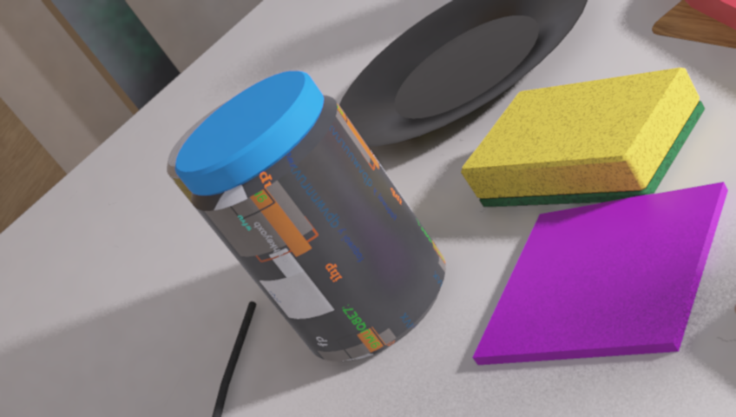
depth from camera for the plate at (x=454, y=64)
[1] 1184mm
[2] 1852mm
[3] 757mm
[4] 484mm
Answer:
3
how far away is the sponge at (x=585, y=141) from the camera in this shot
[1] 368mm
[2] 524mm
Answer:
2
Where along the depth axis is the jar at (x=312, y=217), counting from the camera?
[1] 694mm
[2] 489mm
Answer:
2
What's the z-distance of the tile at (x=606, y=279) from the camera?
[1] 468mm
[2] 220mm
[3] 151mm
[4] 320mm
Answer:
1
